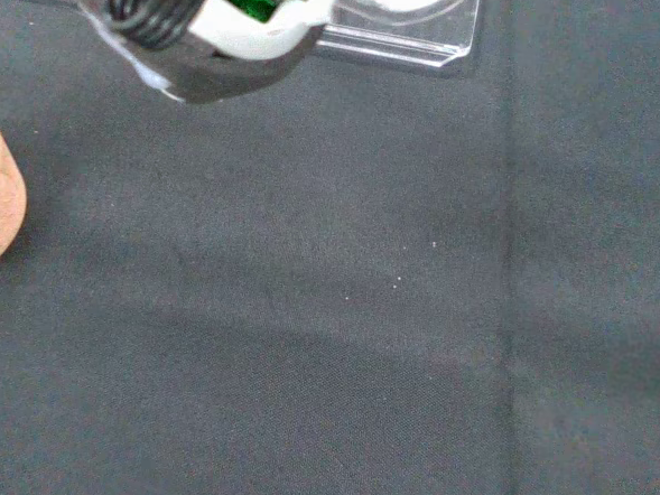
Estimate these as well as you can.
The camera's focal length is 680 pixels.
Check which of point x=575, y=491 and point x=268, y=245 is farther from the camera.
Point x=268, y=245
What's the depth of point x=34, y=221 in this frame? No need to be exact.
26 cm
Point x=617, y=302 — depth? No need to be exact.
25 cm
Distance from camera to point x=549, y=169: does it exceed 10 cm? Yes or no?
Yes
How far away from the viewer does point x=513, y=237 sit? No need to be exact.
27 cm
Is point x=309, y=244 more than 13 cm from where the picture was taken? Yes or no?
Yes
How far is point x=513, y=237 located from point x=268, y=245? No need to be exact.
10 cm
